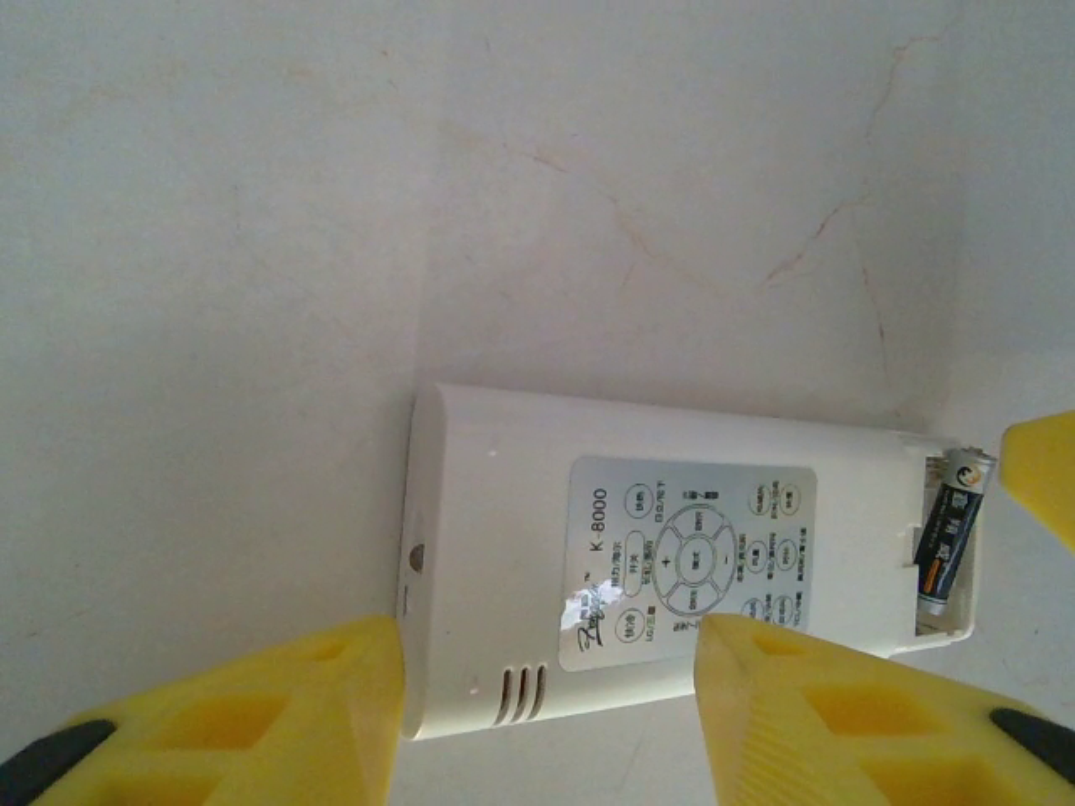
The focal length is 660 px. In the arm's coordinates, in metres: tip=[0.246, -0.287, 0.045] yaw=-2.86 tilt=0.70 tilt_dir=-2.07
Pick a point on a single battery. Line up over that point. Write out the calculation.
Single battery: at (949, 534)
Going straight down, the gripper lands at: (516, 629)
Gap right in the image ≈ 0.120 m
Gap up in the image ≈ 0.003 m
Image right, in the arm's axes = (cos(yaw), sin(yaw)) = (cos(-2.86), sin(-2.86)) = (-0.961, -0.278)
Image up, in the arm's axes = (-sin(yaw), cos(yaw)) = (0.278, -0.961)
Move = gap right · image right + gap up · image up = 0.120 · (-0.961, -0.278) + 0.003 · (0.278, -0.961) = (-0.114, -0.036) m
New position = tip + move = (0.246, -0.287) + (-0.114, -0.036) = (0.132, -0.323) m
Distance to move = √((-0.114)² + (-0.036)²) = 0.120 m
Lined up already (within 0.02 m)? 0.120 ≥ 0.02, so no
